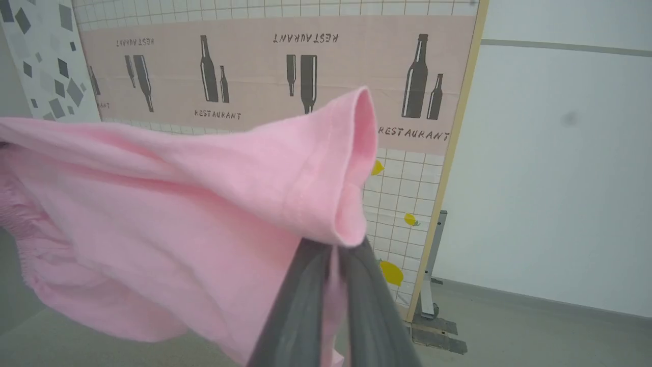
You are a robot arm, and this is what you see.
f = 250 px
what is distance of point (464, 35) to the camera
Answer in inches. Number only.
19.0

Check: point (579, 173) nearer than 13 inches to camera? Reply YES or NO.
NO.

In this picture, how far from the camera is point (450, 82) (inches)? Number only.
20.5

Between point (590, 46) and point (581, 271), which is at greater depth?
point (581, 271)

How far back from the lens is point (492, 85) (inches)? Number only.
24.9

